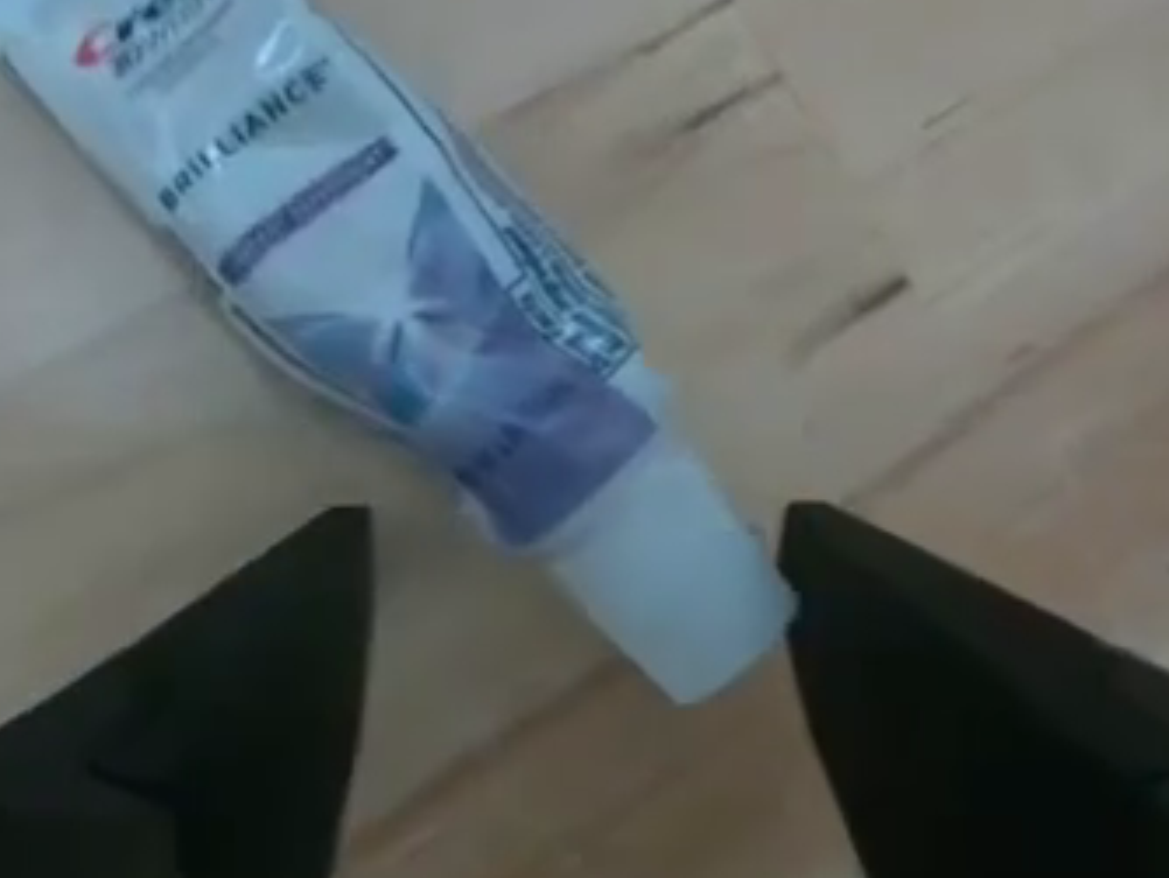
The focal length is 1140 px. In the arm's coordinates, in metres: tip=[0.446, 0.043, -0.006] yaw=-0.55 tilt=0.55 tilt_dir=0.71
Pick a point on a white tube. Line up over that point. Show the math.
White tube: pixel (400, 285)
Going straight down, the gripper lands at: (588, 534)
Gap right in the image ≈ -0.021 m
Gap up in the image ≈ 0.020 m
Image right, in the arm's axes = (cos(yaw), sin(yaw)) = (cos(-0.55), sin(-0.55)) = (0.853, -0.523)
Image up, in the arm's axes = (-sin(yaw), cos(yaw)) = (0.523, 0.853)
Move = gap right × image right + gap up × image up = -0.021 × (0.853, -0.523) + 0.020 × (0.523, 0.853) = (-0.007, 0.028) m
Goal = tip + move = (0.446, 0.043) + (-0.007, 0.028) = (0.439, 0.071) m
Length of the move = √((-0.007)² + 0.028²) = 0.029 m
Lined up before moving (within 0.02 m)? 0.029 ≥ 0.02, so no
